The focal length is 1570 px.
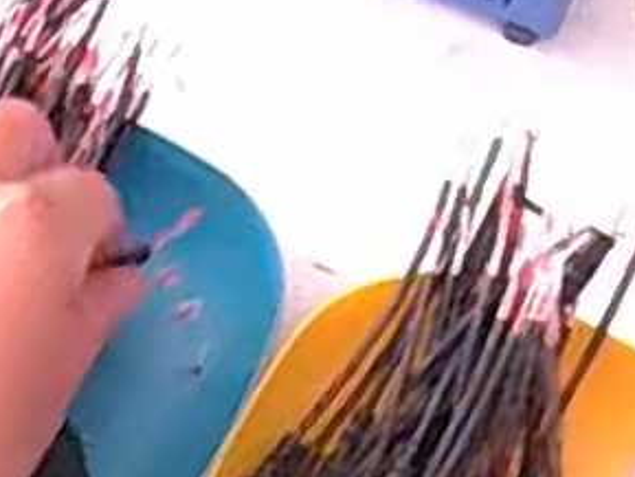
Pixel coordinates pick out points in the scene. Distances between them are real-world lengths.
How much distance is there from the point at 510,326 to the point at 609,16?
0.477ft

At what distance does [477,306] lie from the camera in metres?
0.412

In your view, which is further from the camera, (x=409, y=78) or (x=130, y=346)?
(x=409, y=78)

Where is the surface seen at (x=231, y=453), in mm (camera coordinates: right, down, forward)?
(-22, 54, 404)

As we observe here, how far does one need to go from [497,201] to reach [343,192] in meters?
0.066

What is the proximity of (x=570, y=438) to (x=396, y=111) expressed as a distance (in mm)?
123

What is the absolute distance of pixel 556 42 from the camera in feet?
1.651

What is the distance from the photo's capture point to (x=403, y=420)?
40.7 centimetres

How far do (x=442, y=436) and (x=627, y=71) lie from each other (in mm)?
157

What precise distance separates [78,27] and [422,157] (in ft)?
0.366

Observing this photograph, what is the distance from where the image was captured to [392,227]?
47.3 cm

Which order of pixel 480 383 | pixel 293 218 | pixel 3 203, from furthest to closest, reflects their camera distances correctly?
pixel 293 218 > pixel 480 383 > pixel 3 203

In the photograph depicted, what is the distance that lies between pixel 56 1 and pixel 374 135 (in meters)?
0.105

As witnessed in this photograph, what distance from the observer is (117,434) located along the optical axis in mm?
428

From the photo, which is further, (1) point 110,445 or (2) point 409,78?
(2) point 409,78

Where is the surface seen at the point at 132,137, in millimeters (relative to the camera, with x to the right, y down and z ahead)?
(-52, -29, 442)

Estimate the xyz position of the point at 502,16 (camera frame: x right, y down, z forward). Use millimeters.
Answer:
(59, -71, 497)

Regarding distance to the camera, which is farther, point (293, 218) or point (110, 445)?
point (293, 218)

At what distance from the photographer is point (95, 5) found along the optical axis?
448 millimetres

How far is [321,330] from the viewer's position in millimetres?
421

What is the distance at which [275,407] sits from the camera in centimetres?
41.3

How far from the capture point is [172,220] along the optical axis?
1.431ft

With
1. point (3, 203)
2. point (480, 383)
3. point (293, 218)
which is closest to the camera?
point (3, 203)
